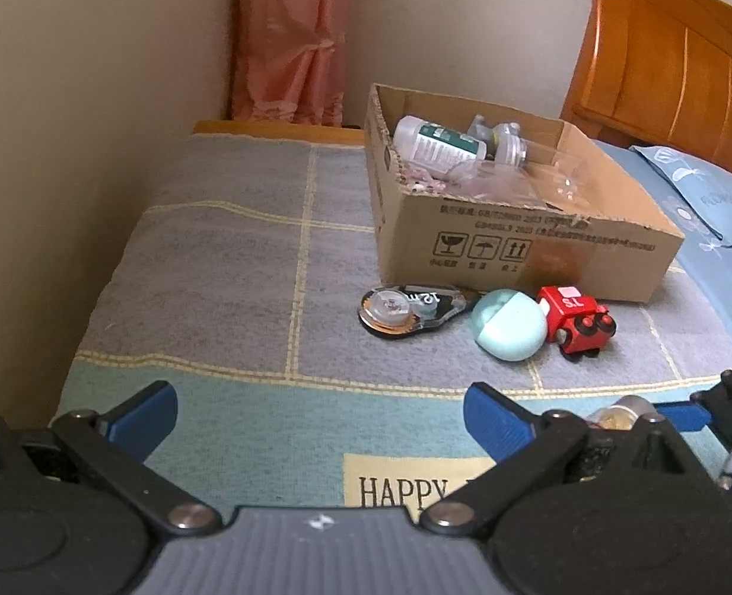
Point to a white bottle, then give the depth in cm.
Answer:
(436, 143), 37.1 cm

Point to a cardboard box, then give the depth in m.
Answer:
(532, 251), 0.292 m

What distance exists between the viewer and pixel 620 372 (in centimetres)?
28.7

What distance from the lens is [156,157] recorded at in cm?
48.8

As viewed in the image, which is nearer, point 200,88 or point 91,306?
point 91,306

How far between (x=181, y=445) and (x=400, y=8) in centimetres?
120.6

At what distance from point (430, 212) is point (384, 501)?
0.544ft

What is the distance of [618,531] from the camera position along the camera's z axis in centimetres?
5.0

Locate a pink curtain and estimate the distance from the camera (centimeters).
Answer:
[293,19], 75.1 centimeters

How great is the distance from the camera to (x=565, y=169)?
488mm

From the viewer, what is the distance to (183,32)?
1.623 ft

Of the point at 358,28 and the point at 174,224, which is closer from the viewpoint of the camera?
the point at 174,224

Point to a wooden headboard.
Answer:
(682, 60)

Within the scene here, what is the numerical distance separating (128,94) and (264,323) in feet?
0.990

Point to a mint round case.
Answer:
(510, 325)

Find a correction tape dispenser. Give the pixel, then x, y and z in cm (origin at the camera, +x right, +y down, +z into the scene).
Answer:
(409, 310), at (2.7, 0.8, 28.0)

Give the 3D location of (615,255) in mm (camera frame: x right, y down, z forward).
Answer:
(194, -30, 301)

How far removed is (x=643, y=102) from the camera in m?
1.017

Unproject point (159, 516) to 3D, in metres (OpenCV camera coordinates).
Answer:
(-0.031, 0.035, 0.058)

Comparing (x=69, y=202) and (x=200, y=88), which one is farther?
(x=200, y=88)

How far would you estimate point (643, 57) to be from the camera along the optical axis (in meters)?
0.945

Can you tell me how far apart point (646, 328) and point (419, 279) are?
0.709ft

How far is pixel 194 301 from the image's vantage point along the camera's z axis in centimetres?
26.1
